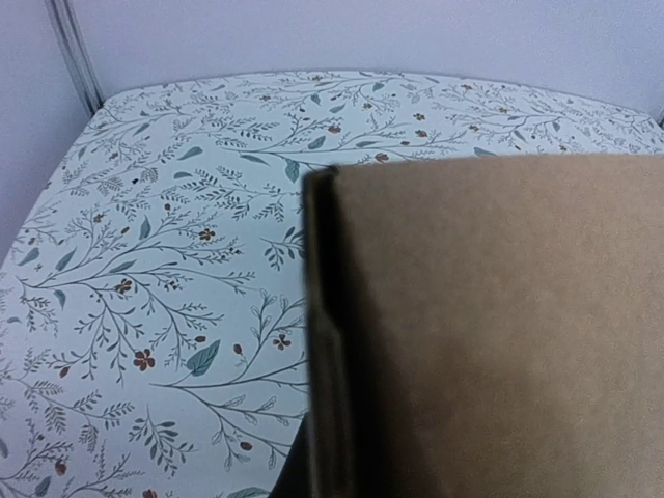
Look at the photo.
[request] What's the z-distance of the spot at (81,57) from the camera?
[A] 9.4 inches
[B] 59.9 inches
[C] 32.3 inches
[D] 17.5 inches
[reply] D
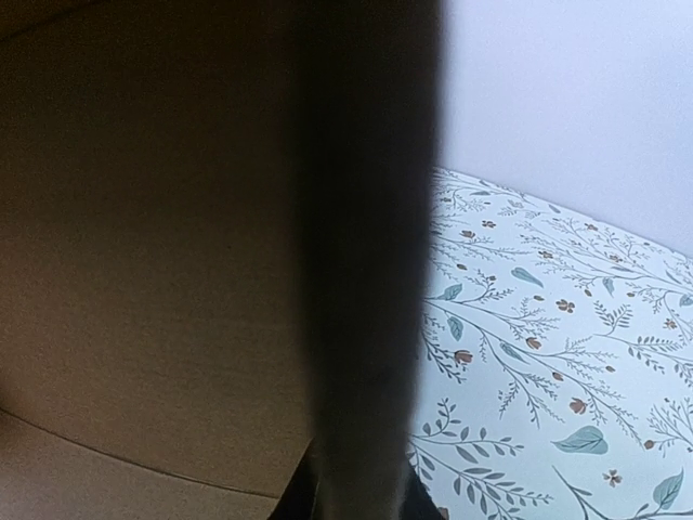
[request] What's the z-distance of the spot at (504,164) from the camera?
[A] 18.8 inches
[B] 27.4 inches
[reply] A
